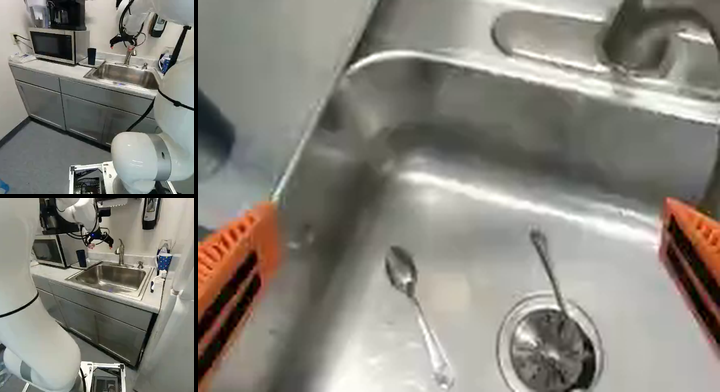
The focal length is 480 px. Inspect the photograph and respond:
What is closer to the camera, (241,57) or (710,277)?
(710,277)

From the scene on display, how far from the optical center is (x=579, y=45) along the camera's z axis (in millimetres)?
436

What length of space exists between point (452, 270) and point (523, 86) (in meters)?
0.249

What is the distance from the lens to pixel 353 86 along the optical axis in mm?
472

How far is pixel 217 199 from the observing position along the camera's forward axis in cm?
42.2

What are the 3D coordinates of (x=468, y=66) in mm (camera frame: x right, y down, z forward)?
(9, -123, 449)

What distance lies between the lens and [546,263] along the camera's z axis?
59.3 centimetres

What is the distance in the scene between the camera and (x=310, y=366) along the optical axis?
55.6 centimetres

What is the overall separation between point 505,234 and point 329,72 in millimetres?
286

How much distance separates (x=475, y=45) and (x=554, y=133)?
0.126 m

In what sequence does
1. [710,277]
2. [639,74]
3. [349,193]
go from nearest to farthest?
[710,277]
[639,74]
[349,193]

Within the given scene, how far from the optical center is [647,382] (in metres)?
0.550

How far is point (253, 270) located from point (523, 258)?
45.1 cm

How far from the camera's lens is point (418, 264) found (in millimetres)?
600

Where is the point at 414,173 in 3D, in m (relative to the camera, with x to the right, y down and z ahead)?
(-0.056, -0.029, 0.614)

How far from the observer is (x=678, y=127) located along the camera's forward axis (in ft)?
1.429

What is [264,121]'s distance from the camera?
0.442 metres

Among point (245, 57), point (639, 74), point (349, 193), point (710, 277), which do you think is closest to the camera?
point (710, 277)

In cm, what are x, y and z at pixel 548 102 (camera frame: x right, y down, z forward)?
(8.7, -9.0, 46.2)

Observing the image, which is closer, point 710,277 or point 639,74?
point 710,277

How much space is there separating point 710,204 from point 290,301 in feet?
1.296

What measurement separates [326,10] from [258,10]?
76 mm

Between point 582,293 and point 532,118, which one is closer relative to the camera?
point 532,118
